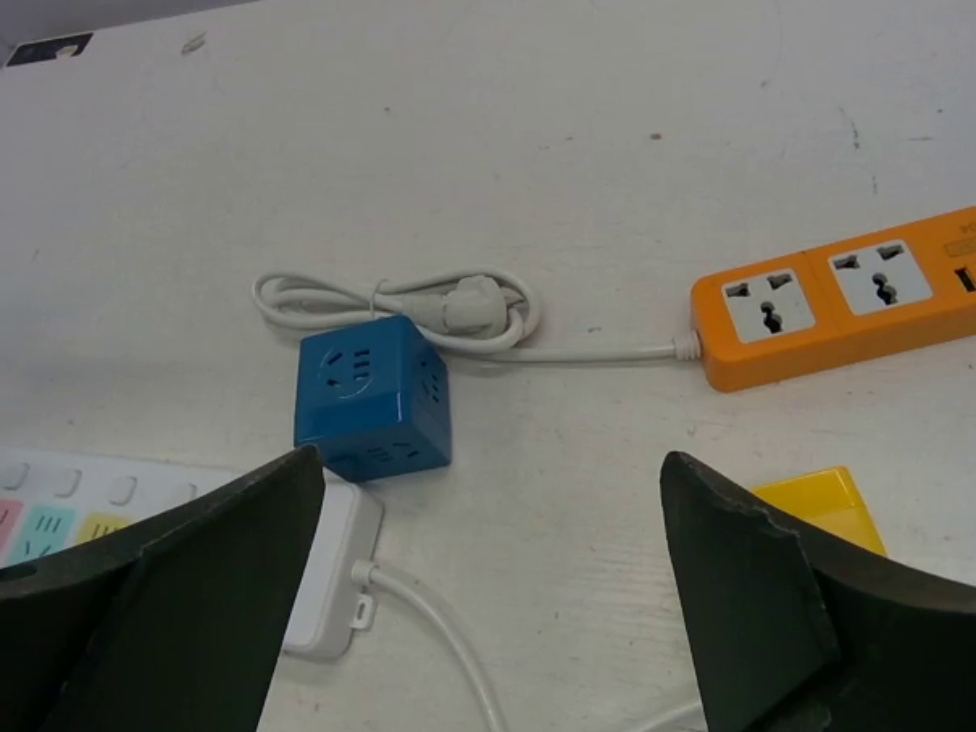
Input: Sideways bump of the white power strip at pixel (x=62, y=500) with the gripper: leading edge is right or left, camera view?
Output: left
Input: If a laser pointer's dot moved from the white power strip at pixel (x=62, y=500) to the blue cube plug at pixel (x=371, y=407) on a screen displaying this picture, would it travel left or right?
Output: right
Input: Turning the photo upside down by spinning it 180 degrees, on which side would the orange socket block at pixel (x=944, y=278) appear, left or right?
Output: left
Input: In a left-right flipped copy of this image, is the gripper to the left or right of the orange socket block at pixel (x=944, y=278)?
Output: right
